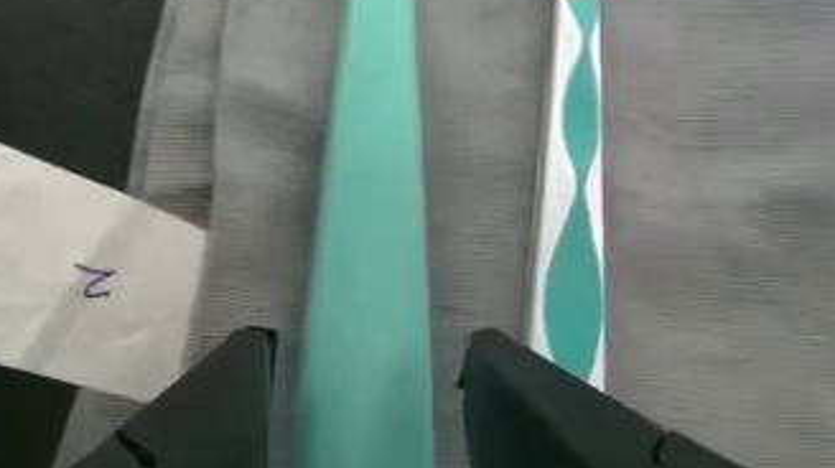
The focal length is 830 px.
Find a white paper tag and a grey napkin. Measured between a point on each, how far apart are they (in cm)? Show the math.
White paper tag: at (44, 265), depth ≈ 10.8 cm
Grey napkin: at (770, 161), depth ≈ 13.4 cm
Gap across the image ≈ 11.0 cm
Depth gap = 13.4 - 10.8 = 2.6 cm
Distance = sqrt(gap across the image^2 + depth gap^2) = sqrt(11.0^2 + 2.6^2) = 11.3 cm
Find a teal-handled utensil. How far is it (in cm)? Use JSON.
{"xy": [362, 237], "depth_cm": 12.0}
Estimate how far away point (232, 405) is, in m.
0.082
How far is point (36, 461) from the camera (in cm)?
12.5
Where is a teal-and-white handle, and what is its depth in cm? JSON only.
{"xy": [568, 265], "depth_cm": 12.5}
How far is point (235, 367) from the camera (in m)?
0.092
